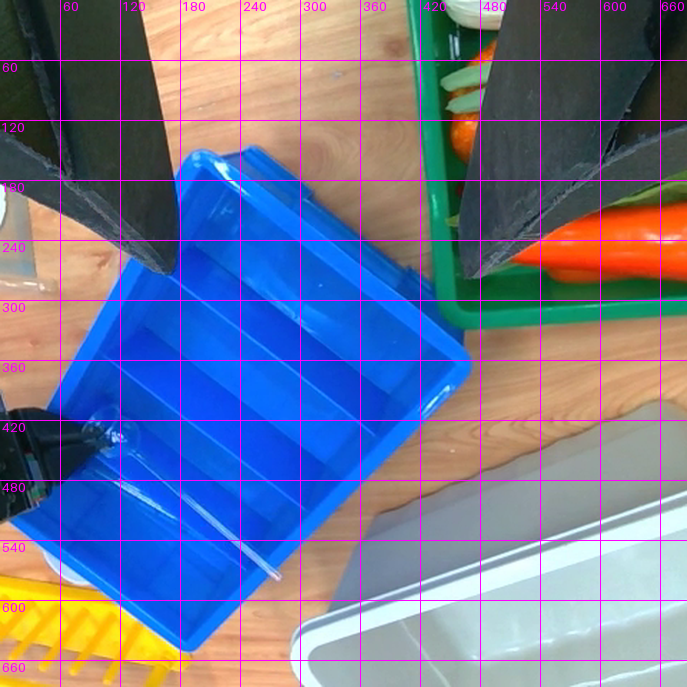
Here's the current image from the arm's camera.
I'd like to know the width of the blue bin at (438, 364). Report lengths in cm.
About 19.6 centimetres, judging by the image.

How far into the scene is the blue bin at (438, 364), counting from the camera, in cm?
37.9 centimetres from the camera.

